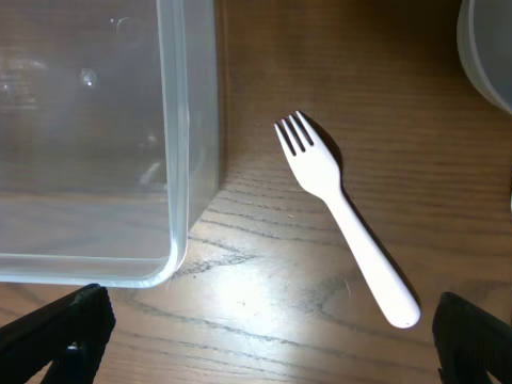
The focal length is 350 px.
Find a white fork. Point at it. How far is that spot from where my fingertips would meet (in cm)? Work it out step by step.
Where the fingertips would meet: at (267, 317), depth: about 9.5 cm
White fork: at (312, 161), depth: about 21.2 cm
Ahead = object depth - fingertip depth = 21.2 - 9.5 = 11.7 cm
Right of the fingertips: about 2.7 cm
Down from the fingertips: about -5.3 cm
Total distance = sqrt(ahead^2 + right^2 + down^2) = sqrt(11.7^2 + 2.7^2 + (-5.3)^2) = 13.1 cm
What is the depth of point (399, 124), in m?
0.21
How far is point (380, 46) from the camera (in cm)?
19.9
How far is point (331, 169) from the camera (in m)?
0.21
